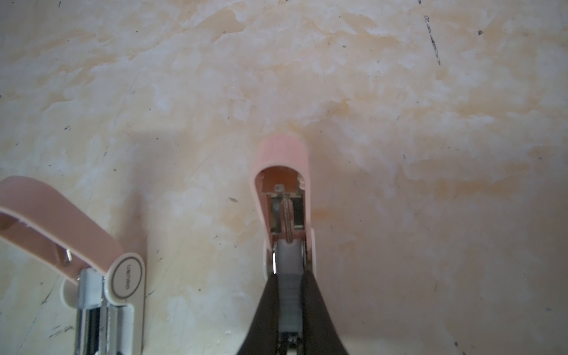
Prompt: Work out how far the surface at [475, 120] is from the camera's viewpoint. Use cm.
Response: 13.4

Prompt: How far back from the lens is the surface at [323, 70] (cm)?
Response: 15.1

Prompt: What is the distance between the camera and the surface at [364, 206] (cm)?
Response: 12.7

